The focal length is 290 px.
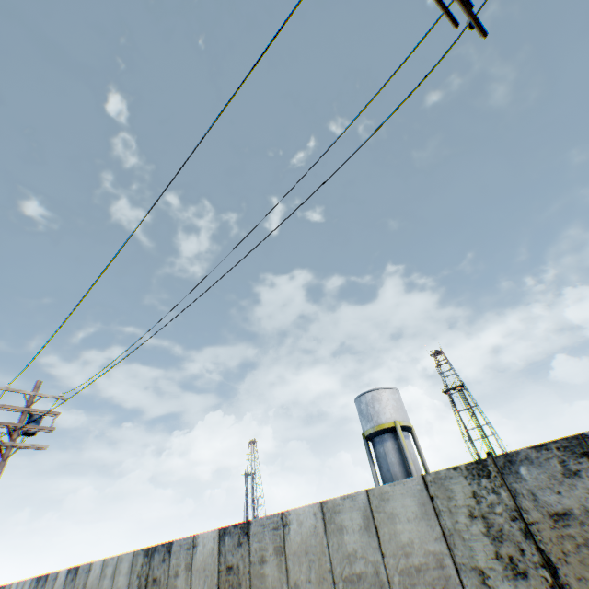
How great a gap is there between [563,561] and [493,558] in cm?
84

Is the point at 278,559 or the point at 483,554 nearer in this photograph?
the point at 483,554

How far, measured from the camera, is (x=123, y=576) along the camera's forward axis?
33.4 ft

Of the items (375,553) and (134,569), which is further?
(134,569)

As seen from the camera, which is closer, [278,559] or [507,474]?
[507,474]

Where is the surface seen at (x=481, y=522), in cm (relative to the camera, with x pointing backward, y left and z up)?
(-459, -292, -355)

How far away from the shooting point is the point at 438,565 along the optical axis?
473cm

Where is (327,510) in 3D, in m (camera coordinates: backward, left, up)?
(-6.32, -0.70, -4.63)

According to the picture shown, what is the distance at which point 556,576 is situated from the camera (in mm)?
3887

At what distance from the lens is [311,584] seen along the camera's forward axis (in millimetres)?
5910

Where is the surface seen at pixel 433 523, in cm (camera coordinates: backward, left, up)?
(-499, -236, -388)

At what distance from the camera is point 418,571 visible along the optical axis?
4871 millimetres

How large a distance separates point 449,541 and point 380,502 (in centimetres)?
125

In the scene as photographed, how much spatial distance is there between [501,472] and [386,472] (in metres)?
21.2

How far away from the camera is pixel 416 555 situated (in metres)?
4.97

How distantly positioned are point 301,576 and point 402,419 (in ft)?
67.2

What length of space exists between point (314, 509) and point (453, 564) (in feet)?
9.35

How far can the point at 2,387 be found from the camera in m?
11.7

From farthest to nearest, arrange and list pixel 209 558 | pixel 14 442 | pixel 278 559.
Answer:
1. pixel 14 442
2. pixel 209 558
3. pixel 278 559

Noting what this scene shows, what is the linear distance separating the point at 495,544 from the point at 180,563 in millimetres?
8637

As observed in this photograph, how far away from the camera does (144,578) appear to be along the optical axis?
942 centimetres

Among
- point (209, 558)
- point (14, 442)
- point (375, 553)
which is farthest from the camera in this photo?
point (14, 442)

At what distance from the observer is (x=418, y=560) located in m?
4.93
